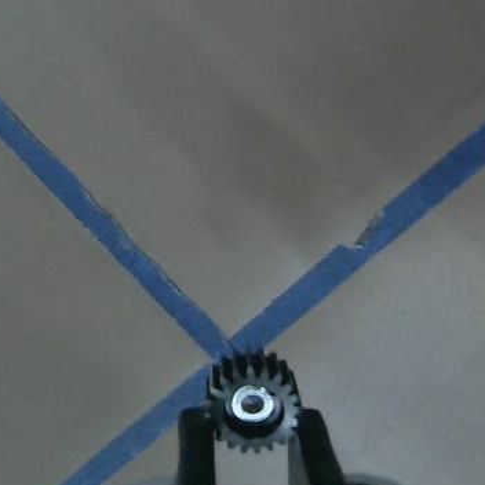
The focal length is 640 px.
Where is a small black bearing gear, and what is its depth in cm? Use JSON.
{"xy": [252, 397], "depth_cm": 15.9}
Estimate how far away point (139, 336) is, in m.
0.223
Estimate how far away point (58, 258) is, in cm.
22.2
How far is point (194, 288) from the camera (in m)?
0.215
